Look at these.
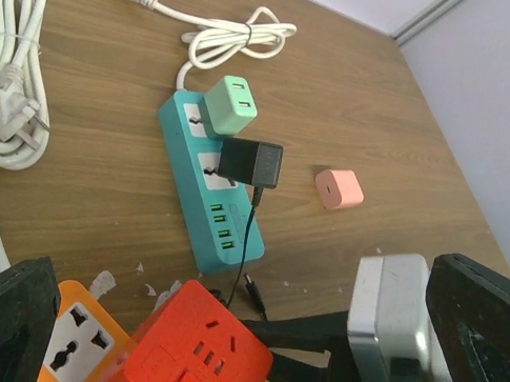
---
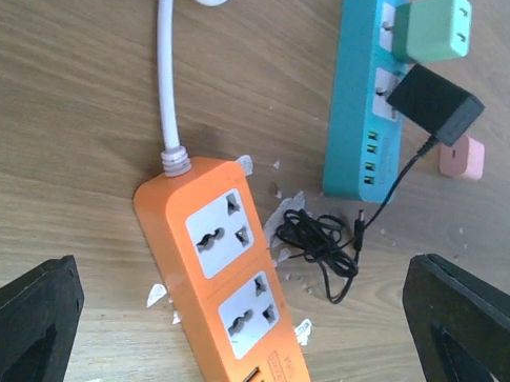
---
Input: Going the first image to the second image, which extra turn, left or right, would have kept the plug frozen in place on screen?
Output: Right
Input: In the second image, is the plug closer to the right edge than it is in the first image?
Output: Yes
